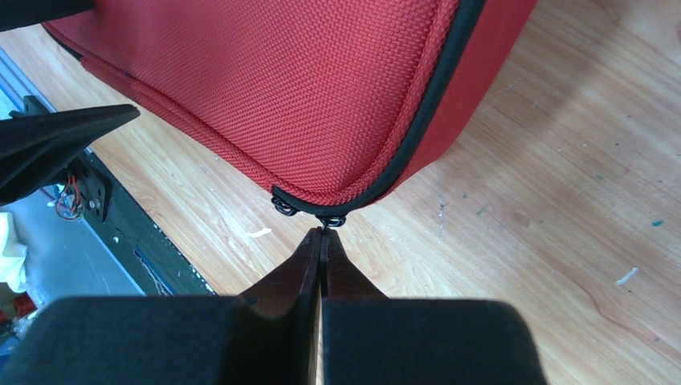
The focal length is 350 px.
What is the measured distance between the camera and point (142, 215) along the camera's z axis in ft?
1.299

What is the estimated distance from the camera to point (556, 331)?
0.608 feet

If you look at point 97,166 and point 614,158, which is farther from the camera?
point 97,166

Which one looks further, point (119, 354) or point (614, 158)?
point (614, 158)

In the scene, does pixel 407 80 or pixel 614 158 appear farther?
pixel 614 158

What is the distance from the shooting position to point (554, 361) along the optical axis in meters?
0.190

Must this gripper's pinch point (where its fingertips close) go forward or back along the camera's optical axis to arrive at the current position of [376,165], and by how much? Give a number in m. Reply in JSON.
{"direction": "back", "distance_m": 0.040}

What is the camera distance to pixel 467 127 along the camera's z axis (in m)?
0.181

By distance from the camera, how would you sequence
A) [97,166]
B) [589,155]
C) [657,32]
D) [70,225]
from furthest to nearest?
[70,225]
[97,166]
[589,155]
[657,32]

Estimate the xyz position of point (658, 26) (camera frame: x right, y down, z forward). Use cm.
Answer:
(12.4, -6.4, 13.3)

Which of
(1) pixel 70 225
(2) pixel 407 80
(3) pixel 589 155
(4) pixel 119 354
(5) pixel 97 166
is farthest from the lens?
(1) pixel 70 225

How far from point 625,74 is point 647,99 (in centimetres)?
1.3

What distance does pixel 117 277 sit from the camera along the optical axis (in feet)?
1.576

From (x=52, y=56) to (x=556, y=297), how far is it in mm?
553

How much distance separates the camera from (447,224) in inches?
7.94

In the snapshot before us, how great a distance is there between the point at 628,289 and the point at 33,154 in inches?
11.50

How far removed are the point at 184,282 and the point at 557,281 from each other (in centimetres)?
35.8

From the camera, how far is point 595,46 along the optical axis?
0.144 meters

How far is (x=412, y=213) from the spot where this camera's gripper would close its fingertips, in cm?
8.2

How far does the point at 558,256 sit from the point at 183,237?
0.332 m

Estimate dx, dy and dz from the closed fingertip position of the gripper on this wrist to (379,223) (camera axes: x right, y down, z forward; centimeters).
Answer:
(3.4, 0.2, 7.8)

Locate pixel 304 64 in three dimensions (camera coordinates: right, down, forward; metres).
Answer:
(-0.010, -0.040, 0.111)

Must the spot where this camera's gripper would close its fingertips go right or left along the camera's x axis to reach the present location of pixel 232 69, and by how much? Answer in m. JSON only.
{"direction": "left", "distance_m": 0.033}

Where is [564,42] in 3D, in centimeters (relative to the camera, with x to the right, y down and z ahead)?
(9.9, -6.5, 14.9)

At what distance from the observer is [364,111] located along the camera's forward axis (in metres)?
0.104

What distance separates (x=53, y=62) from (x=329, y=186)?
1.542ft

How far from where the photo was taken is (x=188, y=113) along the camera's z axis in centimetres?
15.2
